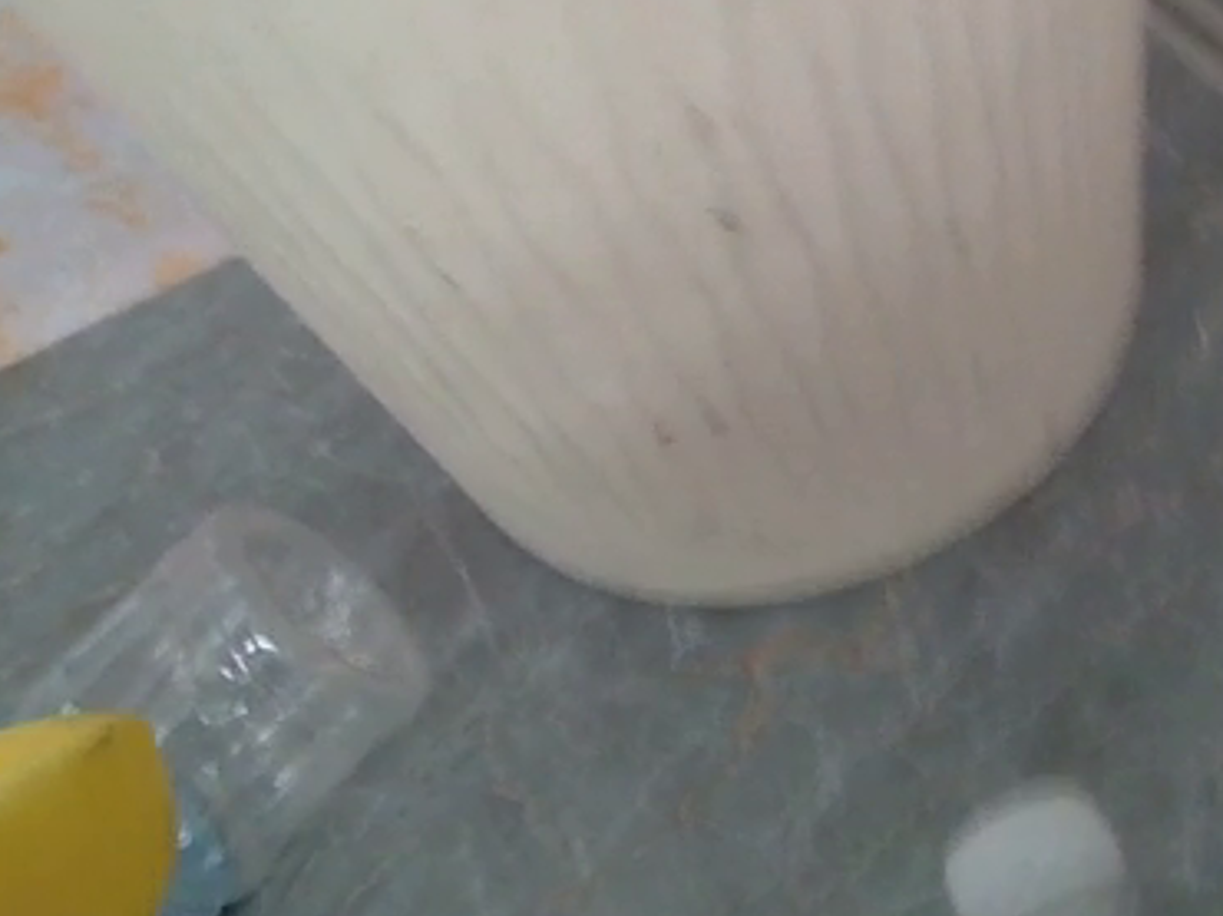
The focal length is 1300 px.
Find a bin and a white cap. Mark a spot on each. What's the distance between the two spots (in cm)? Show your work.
Bin: at (728, 166), depth: about 21.6 cm
White cap: at (1029, 868), depth: about 27.0 cm
Gap across the image: about 15.4 cm
Depth gap = 27.0 - 21.6 = 5.4 cm
Straight-line distance = sqrt(gap across the image^2 + depth gap^2) = sqrt(15.4^2 + 5.4^2) = 16.3 cm
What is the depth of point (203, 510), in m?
0.401
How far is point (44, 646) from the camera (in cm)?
38.0
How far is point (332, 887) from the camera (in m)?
0.306
